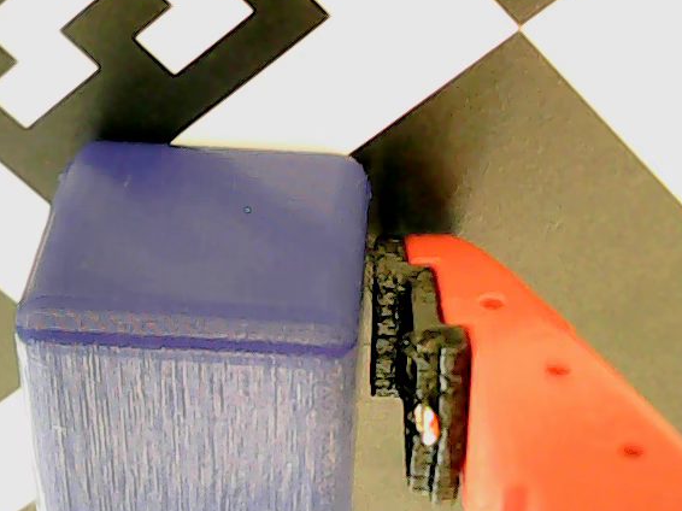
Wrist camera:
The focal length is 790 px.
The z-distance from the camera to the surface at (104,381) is 92 mm.
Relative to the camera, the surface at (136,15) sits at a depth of 112 mm.
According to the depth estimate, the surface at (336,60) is 115 mm from the camera.
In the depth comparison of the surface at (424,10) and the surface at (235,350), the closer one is the surface at (235,350).
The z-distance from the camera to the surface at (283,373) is 91 mm.
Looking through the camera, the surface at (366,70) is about 116 mm away.
